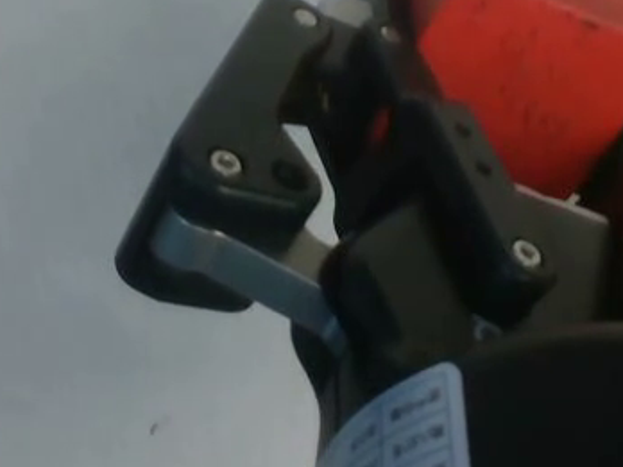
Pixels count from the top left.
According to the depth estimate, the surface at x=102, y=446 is 578 millimeters from the camera.
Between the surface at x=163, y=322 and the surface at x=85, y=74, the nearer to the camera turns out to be the surface at x=85, y=74.
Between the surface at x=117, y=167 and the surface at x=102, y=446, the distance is 176 millimeters.
